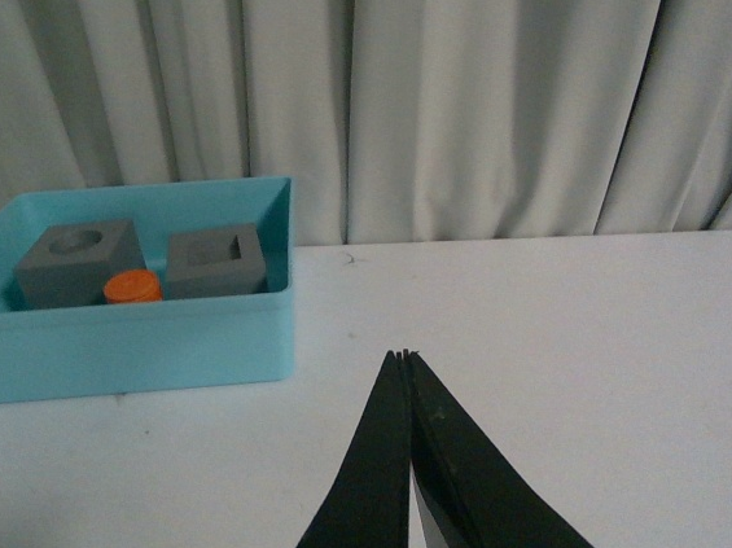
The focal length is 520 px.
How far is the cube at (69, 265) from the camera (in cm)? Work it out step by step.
Physical size ≈ 12.2 cm
Edges: (14, 271), (143, 257)
Size in the image = √((143 − 14)² + (271 − 257)²) = 130 px
Depth = focal length × physical size / size in the image = 520 × 12.2 / 130 = 48.8 cm
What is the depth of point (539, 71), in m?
0.547
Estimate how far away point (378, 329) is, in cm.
51.8
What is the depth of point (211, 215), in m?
0.603
